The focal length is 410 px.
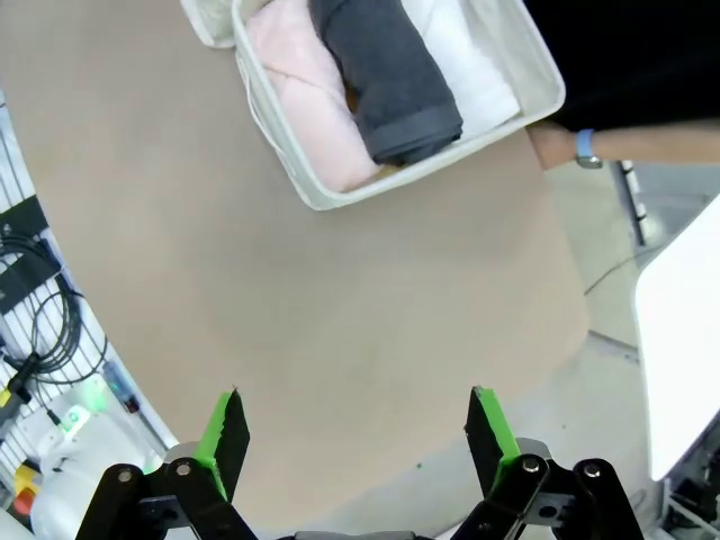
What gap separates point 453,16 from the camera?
375mm

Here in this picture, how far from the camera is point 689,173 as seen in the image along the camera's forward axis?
178.1 cm

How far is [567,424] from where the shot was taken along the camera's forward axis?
70.31 inches

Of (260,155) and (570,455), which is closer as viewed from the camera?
(260,155)

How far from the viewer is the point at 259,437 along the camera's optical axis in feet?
1.575

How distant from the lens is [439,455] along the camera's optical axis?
1618 millimetres

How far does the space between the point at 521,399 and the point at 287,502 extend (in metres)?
1.452

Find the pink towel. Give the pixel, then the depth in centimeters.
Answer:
(305,97), 35.2 centimeters

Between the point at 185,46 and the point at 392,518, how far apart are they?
72.92 inches

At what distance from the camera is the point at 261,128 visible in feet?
1.402

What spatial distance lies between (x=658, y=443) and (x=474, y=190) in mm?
763

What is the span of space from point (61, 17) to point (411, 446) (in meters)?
0.753

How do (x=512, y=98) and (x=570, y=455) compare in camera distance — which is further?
(x=570, y=455)

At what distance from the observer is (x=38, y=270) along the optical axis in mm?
494

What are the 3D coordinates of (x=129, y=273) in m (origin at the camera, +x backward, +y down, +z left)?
(-0.417, -0.005, 0.265)

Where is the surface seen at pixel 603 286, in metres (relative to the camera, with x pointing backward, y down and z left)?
(-1.710, 0.038, -1.156)

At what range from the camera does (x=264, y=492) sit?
19.38 inches

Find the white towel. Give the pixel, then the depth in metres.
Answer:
[467,63], 0.391 metres

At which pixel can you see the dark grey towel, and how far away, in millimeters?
[388, 72], 315 millimeters

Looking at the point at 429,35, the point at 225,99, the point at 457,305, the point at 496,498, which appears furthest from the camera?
the point at 457,305
